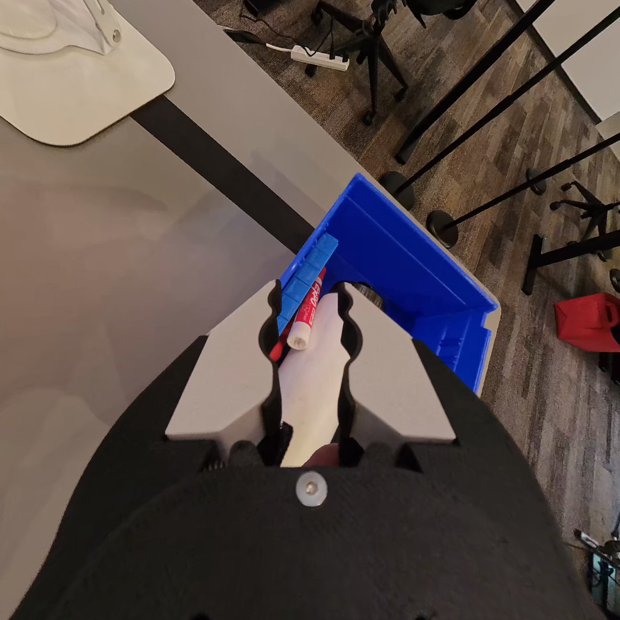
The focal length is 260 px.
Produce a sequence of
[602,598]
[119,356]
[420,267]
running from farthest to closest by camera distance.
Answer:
1. [602,598]
2. [420,267]
3. [119,356]

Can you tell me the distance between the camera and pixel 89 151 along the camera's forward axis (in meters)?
0.245

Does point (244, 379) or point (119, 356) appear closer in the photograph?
point (244, 379)

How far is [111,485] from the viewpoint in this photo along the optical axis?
53mm

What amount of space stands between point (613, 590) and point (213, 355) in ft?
9.530

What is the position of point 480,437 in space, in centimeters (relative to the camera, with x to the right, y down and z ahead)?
(4.1, 3.1, 6.3)

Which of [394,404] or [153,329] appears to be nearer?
[394,404]

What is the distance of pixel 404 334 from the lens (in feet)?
0.314

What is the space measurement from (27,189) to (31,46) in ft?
0.443

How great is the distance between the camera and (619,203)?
2103 mm

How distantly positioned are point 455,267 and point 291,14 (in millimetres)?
1937

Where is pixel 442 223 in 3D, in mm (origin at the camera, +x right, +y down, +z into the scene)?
(801, -521, 1568)

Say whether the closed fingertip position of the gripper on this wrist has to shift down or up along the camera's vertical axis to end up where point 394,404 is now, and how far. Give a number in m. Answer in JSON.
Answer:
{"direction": "down", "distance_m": 0.040}

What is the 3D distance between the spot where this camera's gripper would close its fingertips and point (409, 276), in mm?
197

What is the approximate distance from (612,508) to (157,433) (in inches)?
119.47

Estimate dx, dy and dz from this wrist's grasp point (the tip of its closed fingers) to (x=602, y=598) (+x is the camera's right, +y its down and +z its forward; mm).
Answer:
(1695, 1687, 1355)

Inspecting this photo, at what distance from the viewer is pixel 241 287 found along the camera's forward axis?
0.917 ft

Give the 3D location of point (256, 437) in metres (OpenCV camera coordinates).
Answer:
(-0.015, 0.035, 0.072)

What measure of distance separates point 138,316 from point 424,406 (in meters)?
0.250

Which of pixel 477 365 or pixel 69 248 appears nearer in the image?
pixel 69 248

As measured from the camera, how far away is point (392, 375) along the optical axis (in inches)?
3.10

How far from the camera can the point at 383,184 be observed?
1.431 meters

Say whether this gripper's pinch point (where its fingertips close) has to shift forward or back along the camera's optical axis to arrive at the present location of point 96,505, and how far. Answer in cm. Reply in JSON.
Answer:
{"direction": "back", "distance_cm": 10.2}

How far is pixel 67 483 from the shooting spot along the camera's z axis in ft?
0.644

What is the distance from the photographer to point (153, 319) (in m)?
0.240

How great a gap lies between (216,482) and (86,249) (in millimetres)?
267

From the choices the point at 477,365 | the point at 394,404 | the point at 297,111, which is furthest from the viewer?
the point at 297,111
